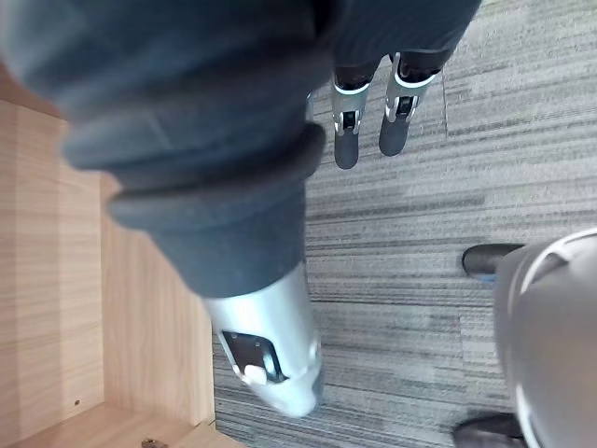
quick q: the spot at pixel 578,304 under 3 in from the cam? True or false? False.
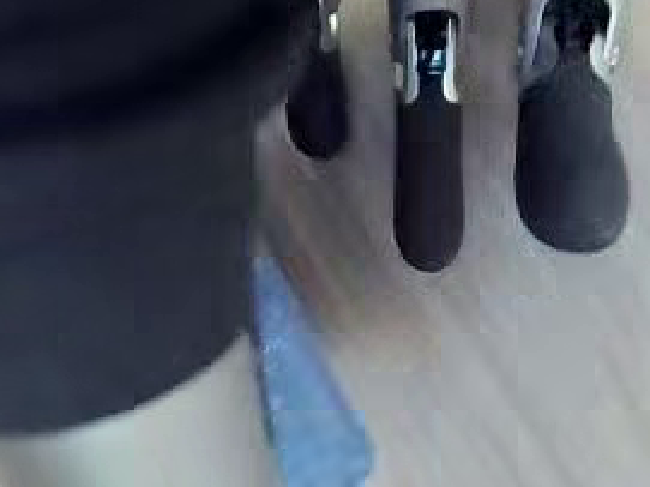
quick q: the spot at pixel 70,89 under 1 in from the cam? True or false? False.
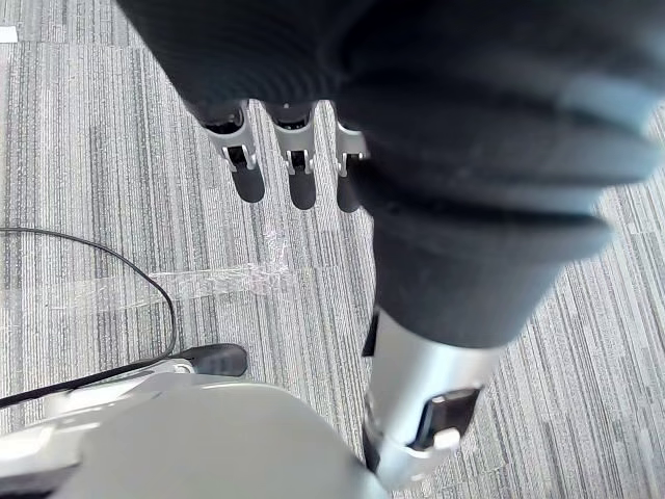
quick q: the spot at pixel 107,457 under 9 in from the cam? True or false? True.
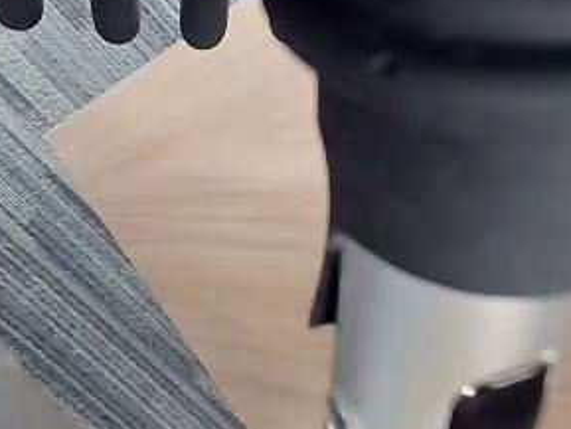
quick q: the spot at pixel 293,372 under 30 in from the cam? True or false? True.
